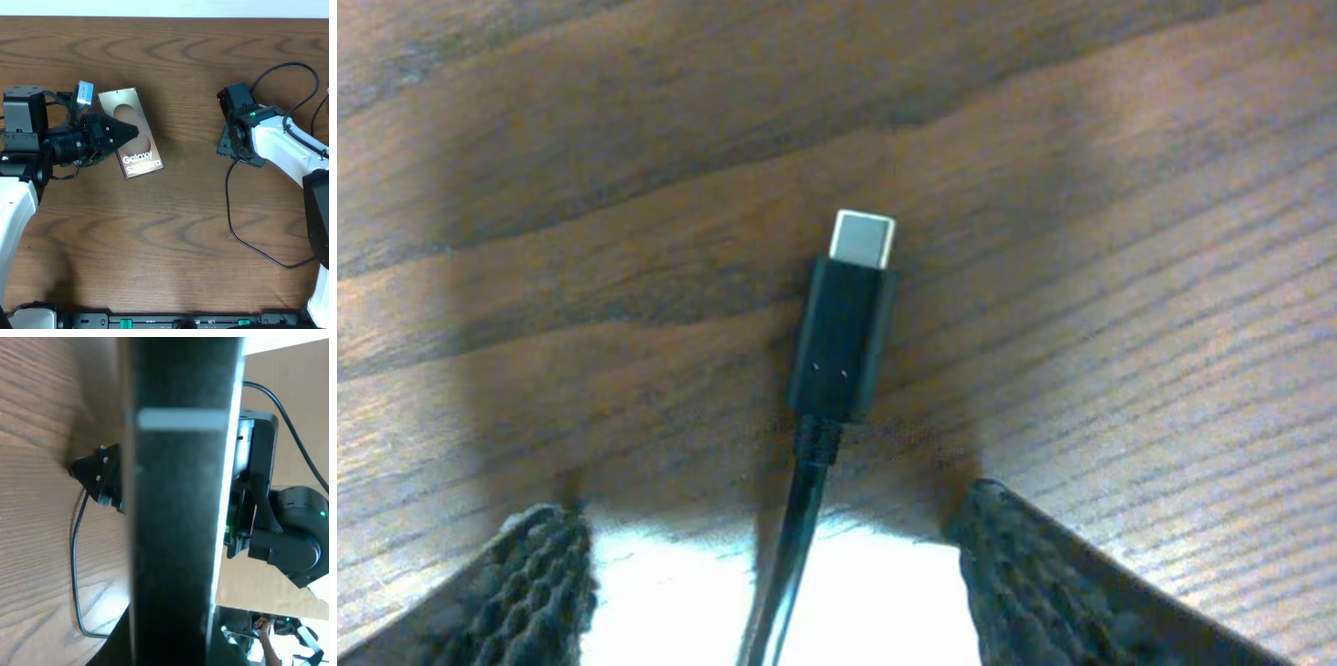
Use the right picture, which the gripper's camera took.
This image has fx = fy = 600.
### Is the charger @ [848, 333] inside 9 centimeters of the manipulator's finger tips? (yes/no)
Yes.

